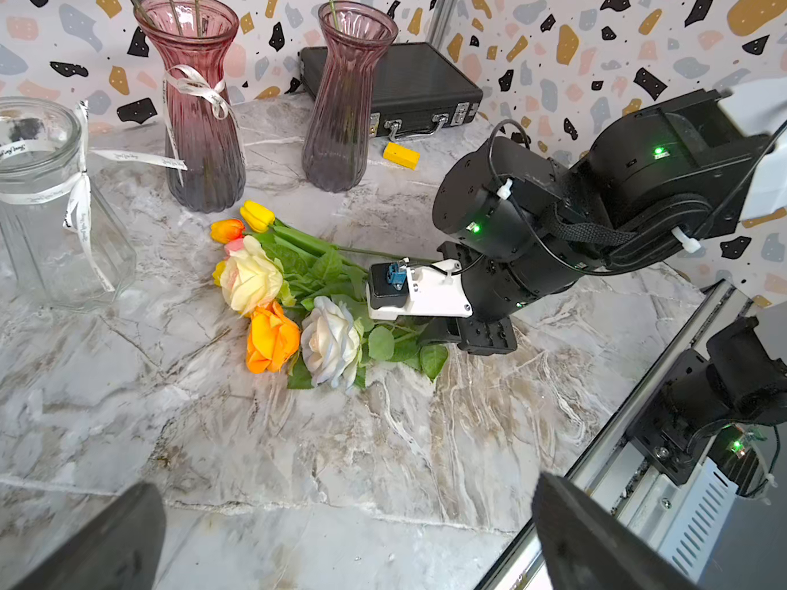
is the orange bloom at (273, 331) left of the jaws
Format: JSON
Answer: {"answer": true}
Determine the axial distance between the fingertips and the orange bloom at (273, 331). In inches, please. Format: JSON
Answer: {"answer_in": 10.7}
